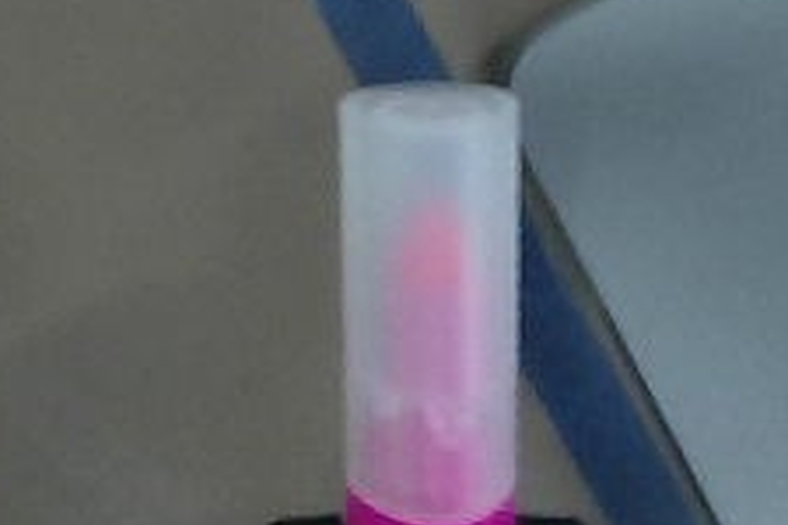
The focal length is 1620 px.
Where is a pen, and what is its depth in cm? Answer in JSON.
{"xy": [425, 152], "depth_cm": 14.0}
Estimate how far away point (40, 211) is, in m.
0.20
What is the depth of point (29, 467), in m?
0.20
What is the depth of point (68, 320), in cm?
19.7
